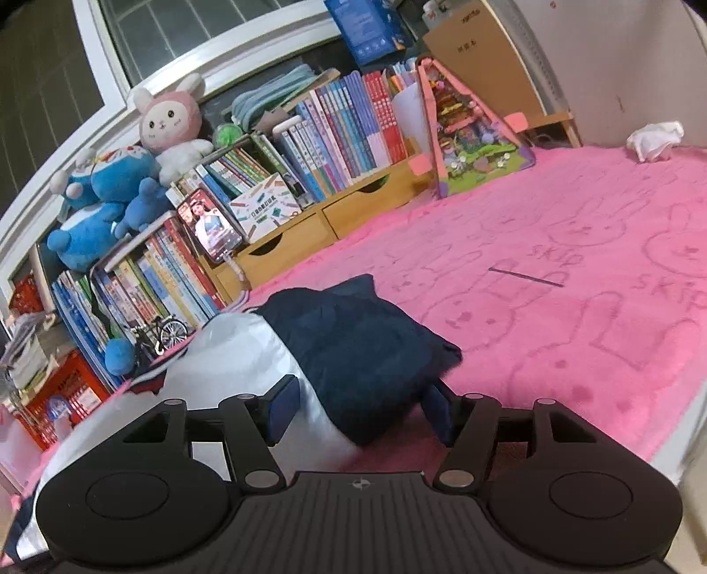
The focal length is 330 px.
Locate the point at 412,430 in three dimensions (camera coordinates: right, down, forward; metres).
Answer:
(0.025, 0.060, 0.147)

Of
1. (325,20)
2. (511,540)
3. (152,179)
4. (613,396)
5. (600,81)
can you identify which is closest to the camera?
(511,540)

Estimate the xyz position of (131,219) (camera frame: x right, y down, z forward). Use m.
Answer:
(-0.475, -0.173, 0.549)

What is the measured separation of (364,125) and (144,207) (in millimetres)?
490

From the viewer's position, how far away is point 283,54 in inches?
25.63

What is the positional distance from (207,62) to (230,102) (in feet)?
0.460

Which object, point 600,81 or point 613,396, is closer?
point 613,396

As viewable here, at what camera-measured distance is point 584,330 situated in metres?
0.138

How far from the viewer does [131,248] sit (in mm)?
554

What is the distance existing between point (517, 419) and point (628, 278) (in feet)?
0.453

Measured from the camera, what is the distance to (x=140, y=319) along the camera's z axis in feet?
1.933

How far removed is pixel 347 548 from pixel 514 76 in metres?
0.646

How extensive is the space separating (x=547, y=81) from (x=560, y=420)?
1.928 feet

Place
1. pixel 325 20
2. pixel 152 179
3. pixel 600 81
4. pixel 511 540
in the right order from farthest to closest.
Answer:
pixel 325 20, pixel 152 179, pixel 600 81, pixel 511 540

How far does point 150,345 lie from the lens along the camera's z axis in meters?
0.589

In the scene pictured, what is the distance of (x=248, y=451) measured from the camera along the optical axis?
65 millimetres

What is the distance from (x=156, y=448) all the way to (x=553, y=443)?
0.089 metres

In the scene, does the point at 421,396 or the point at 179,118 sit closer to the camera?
the point at 421,396

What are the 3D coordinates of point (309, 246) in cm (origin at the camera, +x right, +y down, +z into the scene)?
(-9.6, -10.8, 61.5)

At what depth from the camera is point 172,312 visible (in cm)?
62.4

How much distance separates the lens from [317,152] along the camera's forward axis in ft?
1.975

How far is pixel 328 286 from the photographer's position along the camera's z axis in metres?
0.419

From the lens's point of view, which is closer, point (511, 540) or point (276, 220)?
point (511, 540)
